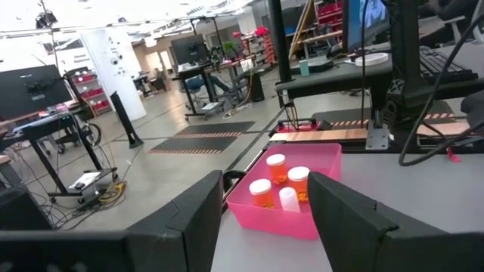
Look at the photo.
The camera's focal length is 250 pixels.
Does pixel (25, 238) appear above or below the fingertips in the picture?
below
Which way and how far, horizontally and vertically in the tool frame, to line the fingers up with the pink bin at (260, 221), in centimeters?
2.0 cm right; 25.0 cm down
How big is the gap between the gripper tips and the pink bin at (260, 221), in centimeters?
37.9 cm
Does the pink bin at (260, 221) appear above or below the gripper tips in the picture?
below
